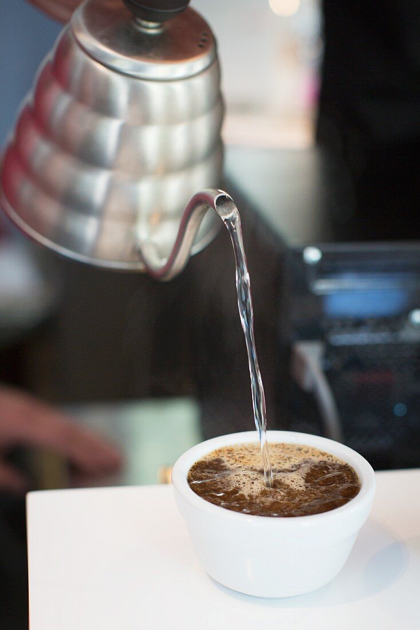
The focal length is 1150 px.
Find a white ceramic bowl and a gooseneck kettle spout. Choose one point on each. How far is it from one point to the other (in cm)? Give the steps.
White ceramic bowl: at (273, 536), depth ≈ 54.7 cm
Gooseneck kettle spout: at (185, 233), depth ≈ 68.8 cm
Difference in the image plane ≈ 16.0 cm
Depth difference = 68.8 − 54.7 = 14.1 cm
Total distance = √(difference in the image plane² + depth difference²) = √(16.0² + 14.1²) = 21.3 cm
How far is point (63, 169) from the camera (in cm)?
82.5
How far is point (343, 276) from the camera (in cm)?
101.8
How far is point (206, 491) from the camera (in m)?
0.574
